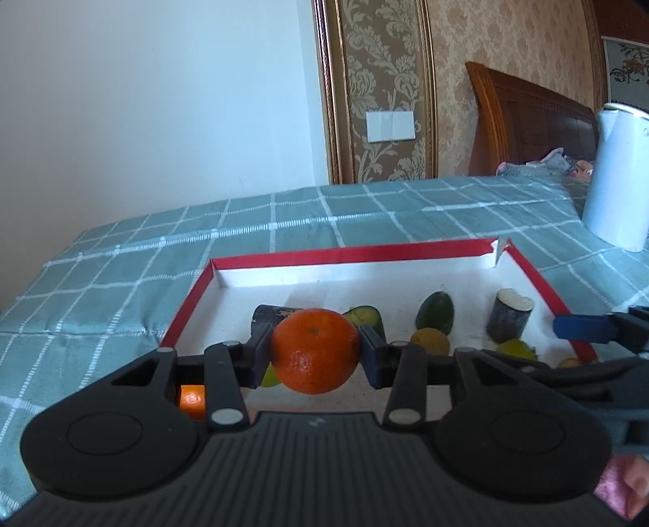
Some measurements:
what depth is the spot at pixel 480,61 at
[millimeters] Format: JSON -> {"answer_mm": 889}
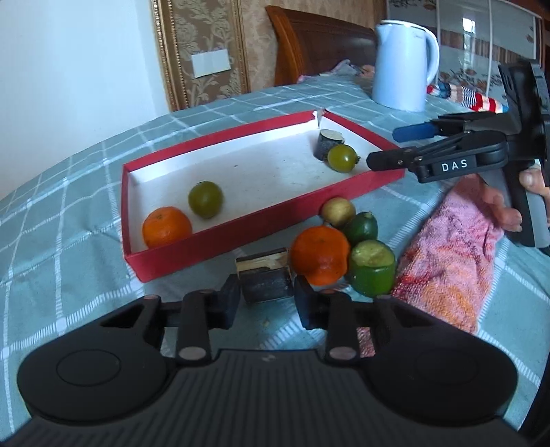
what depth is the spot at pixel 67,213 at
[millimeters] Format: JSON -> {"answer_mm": 280}
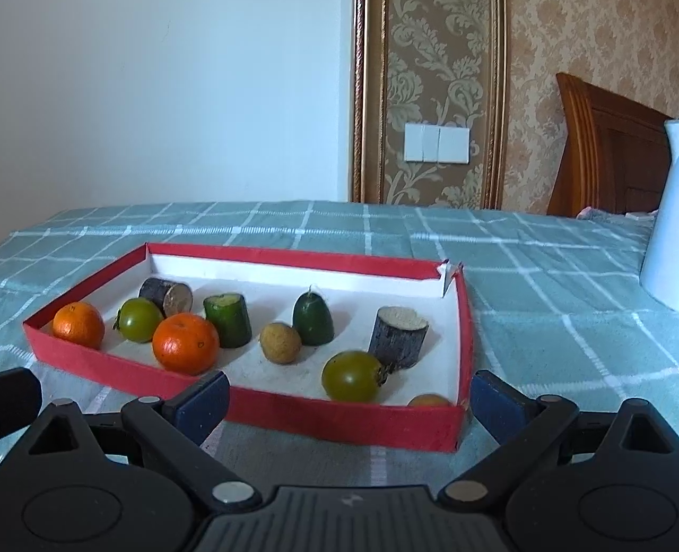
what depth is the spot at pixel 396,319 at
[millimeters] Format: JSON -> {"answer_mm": 254}
